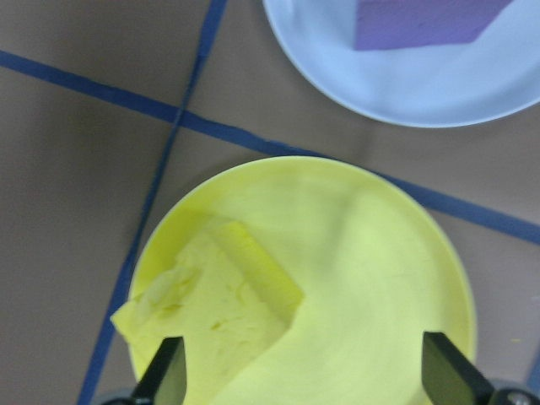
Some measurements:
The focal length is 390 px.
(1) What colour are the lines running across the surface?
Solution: The lines are dark blue.
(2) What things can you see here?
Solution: I can see two plates, a yellow block-like piece, part of a purple block, dark gripper tips and a surface with blue lines.
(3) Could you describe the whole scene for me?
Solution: Two round plates rest on a greyish surface crossed by dark lines, seen from a camera near a gripper. The nearer plate holds a pale piece with a rough, torn-looking edge, while the other, cut off at the top, holds a smooth-sided object. The dark tips of the gripper poke in along the bottom edge.
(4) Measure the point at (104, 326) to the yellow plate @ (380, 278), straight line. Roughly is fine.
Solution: ~8in.
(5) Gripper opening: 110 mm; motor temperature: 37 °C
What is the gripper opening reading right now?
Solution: 110 mm
